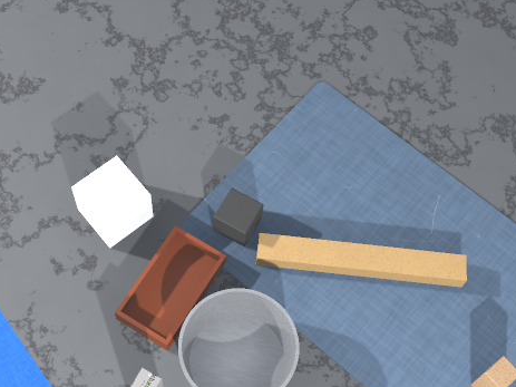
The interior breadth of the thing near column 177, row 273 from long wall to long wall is 0.05 meters.
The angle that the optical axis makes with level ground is 66 deg.
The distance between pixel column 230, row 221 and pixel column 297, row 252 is 0.08 meters.
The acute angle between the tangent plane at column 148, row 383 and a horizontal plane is 1 deg.
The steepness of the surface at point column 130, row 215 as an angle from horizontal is 89 deg.
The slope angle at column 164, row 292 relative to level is 0 deg.
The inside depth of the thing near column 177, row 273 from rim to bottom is 0.02 meters.
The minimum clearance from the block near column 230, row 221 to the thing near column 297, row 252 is 0.01 meters.
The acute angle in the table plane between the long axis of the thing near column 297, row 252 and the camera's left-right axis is 5 deg.
